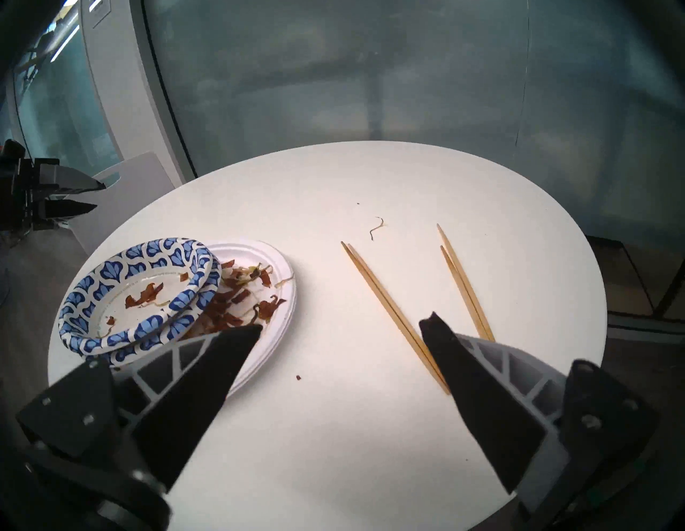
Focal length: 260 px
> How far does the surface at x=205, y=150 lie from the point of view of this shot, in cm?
Roughly 114.1cm
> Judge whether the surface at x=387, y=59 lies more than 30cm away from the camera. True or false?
True
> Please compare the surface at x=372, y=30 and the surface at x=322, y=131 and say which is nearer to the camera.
The surface at x=372, y=30
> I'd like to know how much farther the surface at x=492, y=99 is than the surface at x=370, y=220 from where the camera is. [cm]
Roughly 21.7cm
